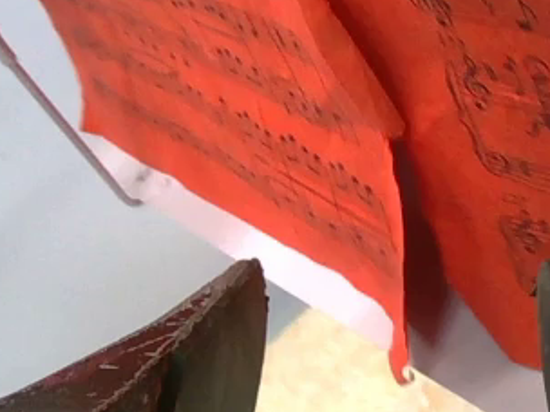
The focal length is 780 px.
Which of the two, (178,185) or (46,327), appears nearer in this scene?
(178,185)

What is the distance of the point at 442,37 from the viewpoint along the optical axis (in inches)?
4.52

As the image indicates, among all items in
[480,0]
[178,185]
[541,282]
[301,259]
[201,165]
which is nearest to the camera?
[480,0]

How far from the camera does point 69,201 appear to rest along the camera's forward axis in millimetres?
775

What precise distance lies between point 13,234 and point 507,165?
2.275 feet

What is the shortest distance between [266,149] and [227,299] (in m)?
0.081

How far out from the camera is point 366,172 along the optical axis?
160mm

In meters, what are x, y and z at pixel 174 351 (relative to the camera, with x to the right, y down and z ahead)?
(-0.012, 0.018, 0.101)

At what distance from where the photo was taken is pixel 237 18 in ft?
0.520

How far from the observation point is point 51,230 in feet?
2.560

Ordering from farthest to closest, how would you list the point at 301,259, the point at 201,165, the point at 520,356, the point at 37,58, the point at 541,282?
1. the point at 37,58
2. the point at 201,165
3. the point at 301,259
4. the point at 520,356
5. the point at 541,282

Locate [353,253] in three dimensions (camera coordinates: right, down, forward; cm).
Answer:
(2.0, 1.2, 19.5)

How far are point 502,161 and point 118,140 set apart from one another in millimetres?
195

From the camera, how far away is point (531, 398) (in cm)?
17.4

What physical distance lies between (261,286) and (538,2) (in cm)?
7.3

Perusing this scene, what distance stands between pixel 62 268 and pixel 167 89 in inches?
23.52

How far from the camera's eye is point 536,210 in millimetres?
132

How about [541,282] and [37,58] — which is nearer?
[541,282]

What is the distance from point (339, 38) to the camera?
131 millimetres

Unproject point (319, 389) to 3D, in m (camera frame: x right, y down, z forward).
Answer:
(0.048, 0.184, 0.801)

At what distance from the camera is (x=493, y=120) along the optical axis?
4.81 inches

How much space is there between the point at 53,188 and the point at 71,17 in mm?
522
